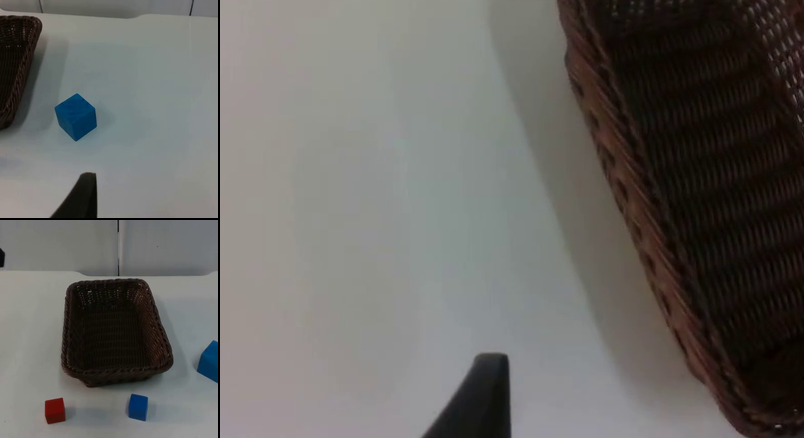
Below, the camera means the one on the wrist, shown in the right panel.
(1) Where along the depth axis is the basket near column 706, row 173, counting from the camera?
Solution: Approximately 40.8 cm.
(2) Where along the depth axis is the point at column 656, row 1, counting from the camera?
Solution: Approximately 42.9 cm.
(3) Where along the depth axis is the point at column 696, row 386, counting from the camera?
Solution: Approximately 37.2 cm.
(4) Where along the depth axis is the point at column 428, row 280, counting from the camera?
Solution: Approximately 35.1 cm.
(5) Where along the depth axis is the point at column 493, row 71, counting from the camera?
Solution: Approximately 40.4 cm.
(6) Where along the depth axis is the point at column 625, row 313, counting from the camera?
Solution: Approximately 37.5 cm.
